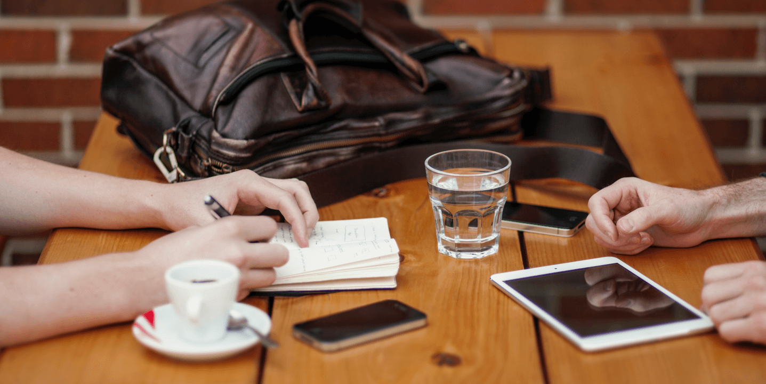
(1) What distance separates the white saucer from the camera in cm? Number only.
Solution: 82.7
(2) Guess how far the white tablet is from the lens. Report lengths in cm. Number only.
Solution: 91.8
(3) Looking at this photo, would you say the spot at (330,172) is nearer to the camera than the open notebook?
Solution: no
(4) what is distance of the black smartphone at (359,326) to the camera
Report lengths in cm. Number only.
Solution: 88.2
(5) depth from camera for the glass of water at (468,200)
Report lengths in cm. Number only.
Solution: 100.9
